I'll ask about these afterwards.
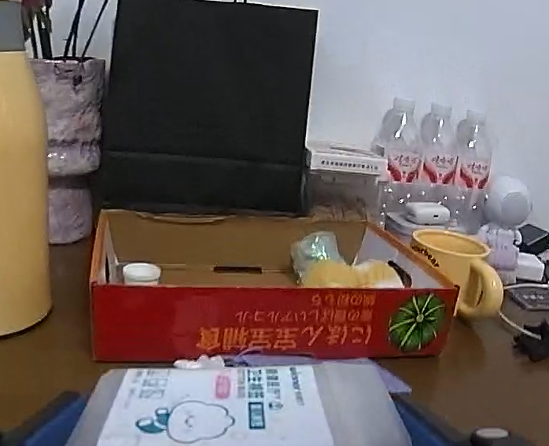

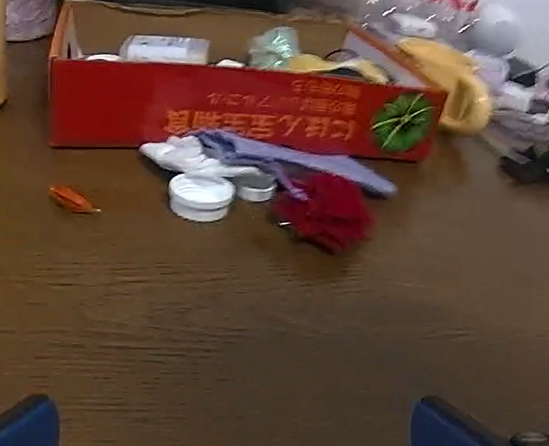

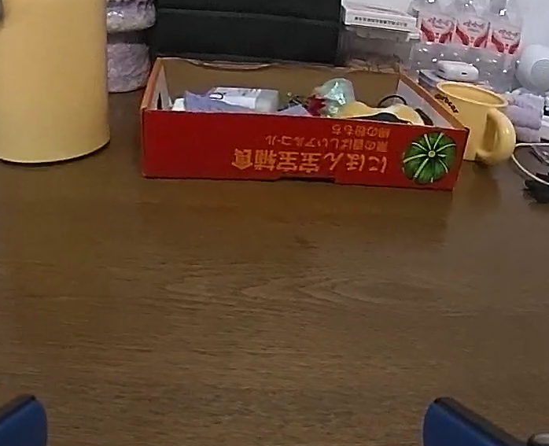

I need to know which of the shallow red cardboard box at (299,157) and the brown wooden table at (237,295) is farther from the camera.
The shallow red cardboard box.
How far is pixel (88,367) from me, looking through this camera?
About 12.8 in.
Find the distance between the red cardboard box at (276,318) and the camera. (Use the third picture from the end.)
About 18.8 in.
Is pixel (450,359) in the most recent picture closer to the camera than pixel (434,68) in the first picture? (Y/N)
Y.
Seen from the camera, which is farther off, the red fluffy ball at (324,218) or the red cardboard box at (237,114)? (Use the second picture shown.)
The red cardboard box.
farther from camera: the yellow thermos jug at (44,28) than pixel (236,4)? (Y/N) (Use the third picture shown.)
N.
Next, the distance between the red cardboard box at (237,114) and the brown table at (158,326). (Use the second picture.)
About 8.3 in.
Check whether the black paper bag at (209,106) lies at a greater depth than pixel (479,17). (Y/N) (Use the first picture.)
N.
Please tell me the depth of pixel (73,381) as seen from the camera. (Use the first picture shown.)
About 16.8 in.
